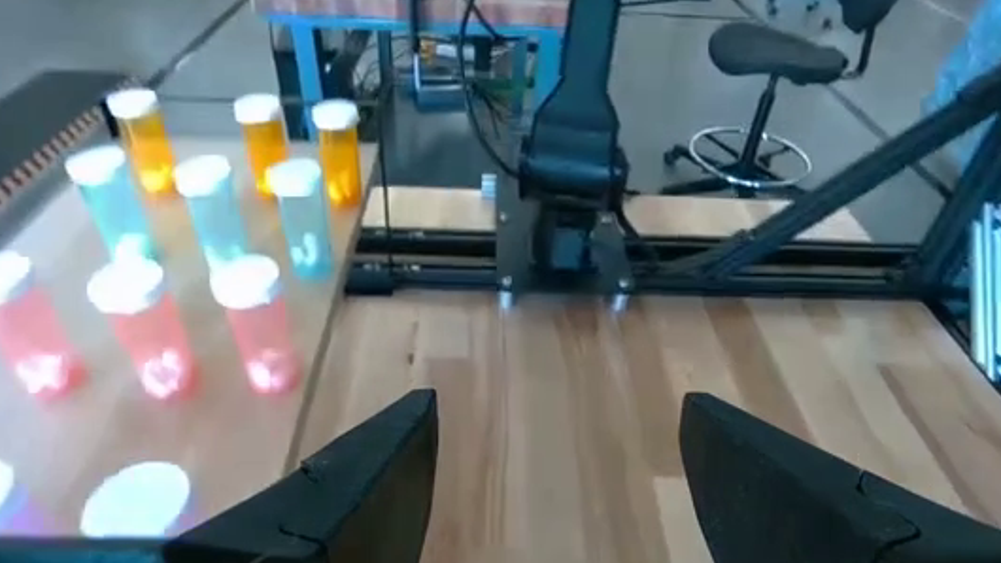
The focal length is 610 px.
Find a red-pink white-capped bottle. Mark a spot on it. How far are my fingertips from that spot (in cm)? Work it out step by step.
Where the fingertips would meet: pixel (572, 422), depth ≈ 11.0 cm
Red-pink white-capped bottle: pixel (127, 293), depth ≈ 24.2 cm
Ahead = object depth − fingertip depth = 24.2 − 11.0 = 13.2 cm
Right of the fingertips ≈ -16.5 cm
Down from the fingertips ≈ -2.7 cm
Distance = √(ahead² + right² + down²) = √(13.2² + (-16.5)² + (-2.7)²) = 21.3 cm
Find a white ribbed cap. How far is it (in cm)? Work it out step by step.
Location: (131, 102)
Edge pixels: (106, 103), (157, 103)
Span in pixels = 157 − 106 = 51 px
Actual span ≈ 3.2 cm
Distance from the camera = focal length × actual span ÷ span in pixels = 610 × 3.2 ÷ 51 = 38.3 cm
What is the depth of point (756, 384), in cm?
50.8
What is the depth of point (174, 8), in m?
3.853
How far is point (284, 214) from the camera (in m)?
0.324
